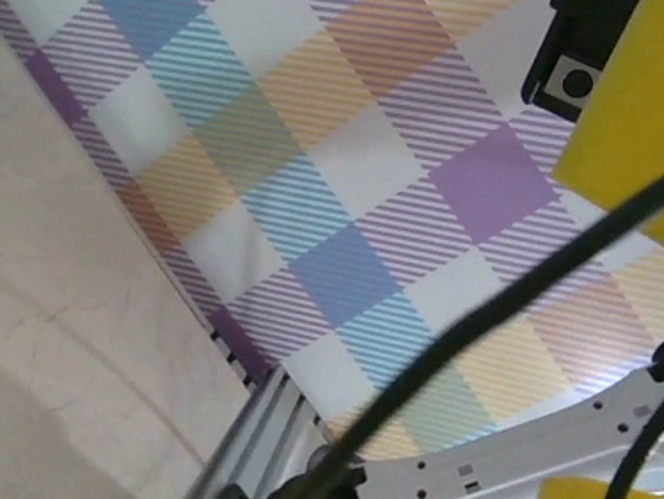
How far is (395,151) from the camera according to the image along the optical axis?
0.703 meters

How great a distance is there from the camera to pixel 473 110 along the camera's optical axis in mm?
682

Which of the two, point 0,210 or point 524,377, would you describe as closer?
point 0,210

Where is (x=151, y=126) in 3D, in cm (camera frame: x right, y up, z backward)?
(-19.4, 13.3, -73.6)

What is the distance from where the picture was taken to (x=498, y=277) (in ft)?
2.374

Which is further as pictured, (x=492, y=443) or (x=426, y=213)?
(x=426, y=213)

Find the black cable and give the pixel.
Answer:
[464,340]

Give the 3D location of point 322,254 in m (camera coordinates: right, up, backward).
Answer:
(-0.012, -0.006, -0.744)

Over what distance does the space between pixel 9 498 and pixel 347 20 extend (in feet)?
1.667

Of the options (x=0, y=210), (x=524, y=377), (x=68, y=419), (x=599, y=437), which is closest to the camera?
(x=599, y=437)

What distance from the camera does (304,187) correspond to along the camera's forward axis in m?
0.728

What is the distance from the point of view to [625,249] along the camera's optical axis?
0.688 meters

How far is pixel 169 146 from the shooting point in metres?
0.739

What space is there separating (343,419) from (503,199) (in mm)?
301

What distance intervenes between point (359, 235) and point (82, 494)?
1.279 feet

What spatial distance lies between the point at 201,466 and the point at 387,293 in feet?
0.908

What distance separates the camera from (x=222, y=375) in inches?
26.44

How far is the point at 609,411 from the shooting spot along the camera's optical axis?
0.429 m
